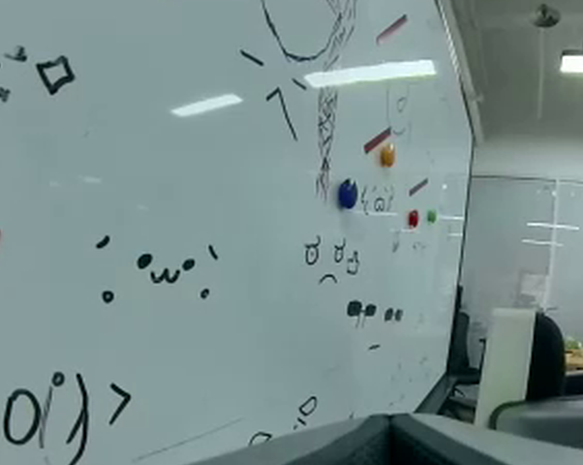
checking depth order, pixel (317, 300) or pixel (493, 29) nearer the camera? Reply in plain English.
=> Pixel (317, 300), by the look of it.
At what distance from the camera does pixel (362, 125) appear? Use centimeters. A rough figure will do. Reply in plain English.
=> About 33 cm.
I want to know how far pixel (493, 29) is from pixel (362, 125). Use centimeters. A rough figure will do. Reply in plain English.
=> Looks like 294 cm.
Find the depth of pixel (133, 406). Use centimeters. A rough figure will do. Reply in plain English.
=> About 15 cm.
